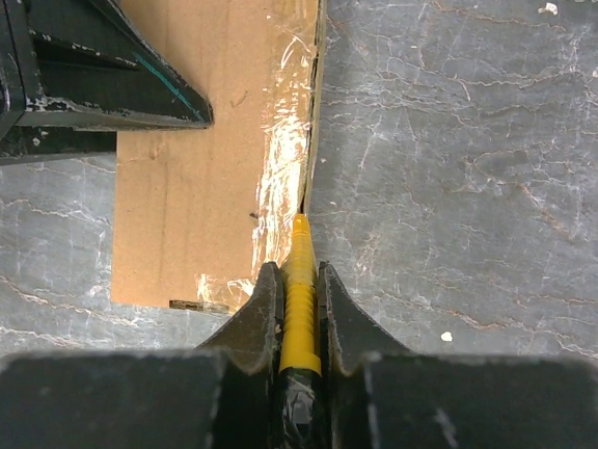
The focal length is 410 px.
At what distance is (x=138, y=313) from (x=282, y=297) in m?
0.18

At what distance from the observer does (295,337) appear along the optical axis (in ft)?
0.31

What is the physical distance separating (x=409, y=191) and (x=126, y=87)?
6.37 inches

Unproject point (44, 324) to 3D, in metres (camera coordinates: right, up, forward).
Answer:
(-0.164, -0.064, 0.262)

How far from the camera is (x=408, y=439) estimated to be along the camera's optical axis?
0.03 meters

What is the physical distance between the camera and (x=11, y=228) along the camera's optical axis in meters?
0.25

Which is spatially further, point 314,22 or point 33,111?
point 314,22

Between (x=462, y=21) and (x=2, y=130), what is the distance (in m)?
0.23

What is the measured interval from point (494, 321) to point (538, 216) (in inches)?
2.79

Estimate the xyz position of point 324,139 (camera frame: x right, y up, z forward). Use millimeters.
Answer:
(15, 50, 240)

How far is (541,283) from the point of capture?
0.818 ft

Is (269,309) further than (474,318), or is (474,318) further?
(474,318)

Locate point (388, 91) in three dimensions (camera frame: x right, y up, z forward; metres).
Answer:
(0.053, 0.077, 0.235)

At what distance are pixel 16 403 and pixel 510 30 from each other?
274 millimetres

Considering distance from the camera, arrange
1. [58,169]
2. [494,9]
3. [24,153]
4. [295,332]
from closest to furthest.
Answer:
[295,332], [24,153], [494,9], [58,169]

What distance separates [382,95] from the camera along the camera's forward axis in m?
0.24

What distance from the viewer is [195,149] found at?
19.7cm

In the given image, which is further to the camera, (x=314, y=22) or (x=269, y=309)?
(x=314, y=22)

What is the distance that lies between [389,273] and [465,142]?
9.1 centimetres

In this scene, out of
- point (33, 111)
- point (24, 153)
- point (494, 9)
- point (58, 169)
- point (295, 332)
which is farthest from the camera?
point (58, 169)

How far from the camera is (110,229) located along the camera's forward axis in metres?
0.25

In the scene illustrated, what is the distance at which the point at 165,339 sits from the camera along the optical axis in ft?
0.86

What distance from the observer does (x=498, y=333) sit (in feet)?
0.84
